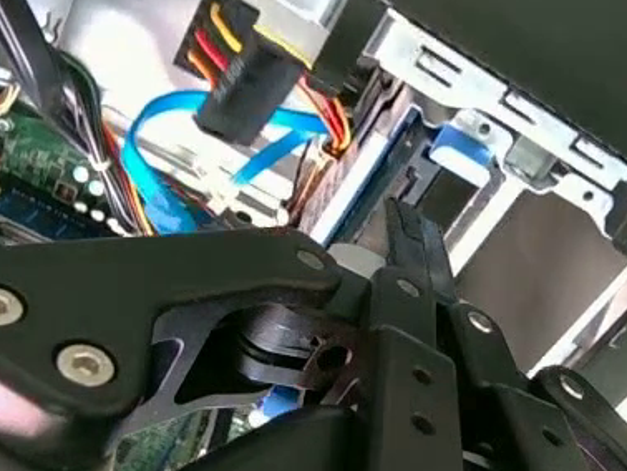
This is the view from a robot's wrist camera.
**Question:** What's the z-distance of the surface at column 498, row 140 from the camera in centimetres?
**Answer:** 17.5 centimeters

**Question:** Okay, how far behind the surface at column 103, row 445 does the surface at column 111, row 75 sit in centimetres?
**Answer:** 26.9 centimeters

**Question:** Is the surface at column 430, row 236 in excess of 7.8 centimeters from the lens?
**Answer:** yes

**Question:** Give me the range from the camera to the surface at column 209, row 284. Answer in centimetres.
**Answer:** 9.8 centimeters

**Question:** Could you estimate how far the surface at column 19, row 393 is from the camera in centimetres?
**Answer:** 6.8 centimeters

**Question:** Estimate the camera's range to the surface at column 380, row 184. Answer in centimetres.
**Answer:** 19.7 centimeters

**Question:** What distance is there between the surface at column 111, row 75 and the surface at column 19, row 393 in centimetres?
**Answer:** 29.8 centimeters

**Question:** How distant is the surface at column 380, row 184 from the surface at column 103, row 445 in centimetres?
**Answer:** 13.7 centimeters

